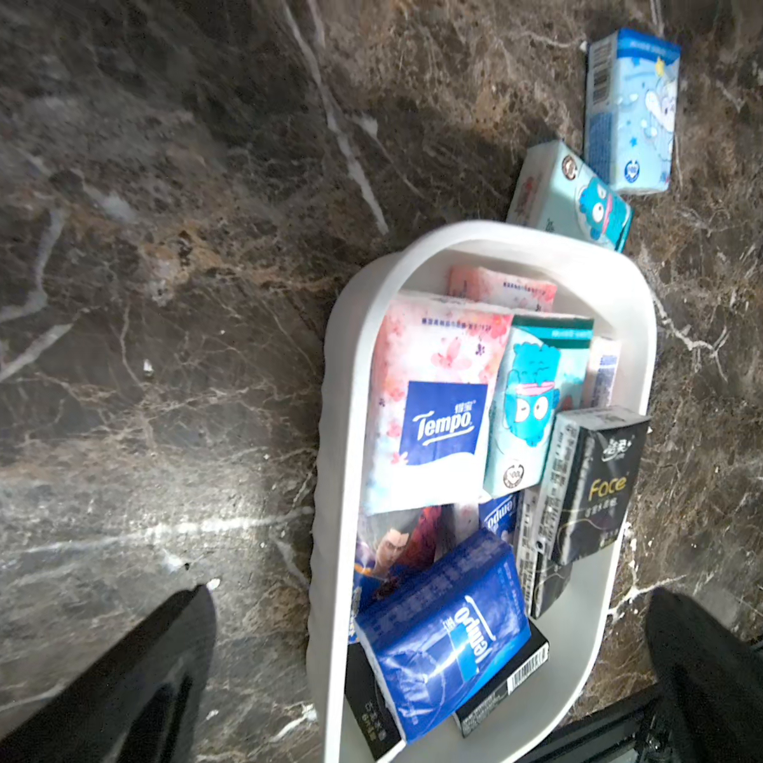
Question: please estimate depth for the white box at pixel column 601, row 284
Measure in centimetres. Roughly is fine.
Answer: 20 centimetres.

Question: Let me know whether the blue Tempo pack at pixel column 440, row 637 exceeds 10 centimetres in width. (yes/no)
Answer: No.

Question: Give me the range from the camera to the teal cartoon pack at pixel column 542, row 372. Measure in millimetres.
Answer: 175 millimetres.

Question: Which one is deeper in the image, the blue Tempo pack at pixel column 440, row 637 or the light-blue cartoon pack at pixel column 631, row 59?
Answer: The light-blue cartoon pack.

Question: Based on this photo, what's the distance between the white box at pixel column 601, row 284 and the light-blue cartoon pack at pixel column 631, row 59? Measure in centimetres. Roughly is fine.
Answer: 12 centimetres.

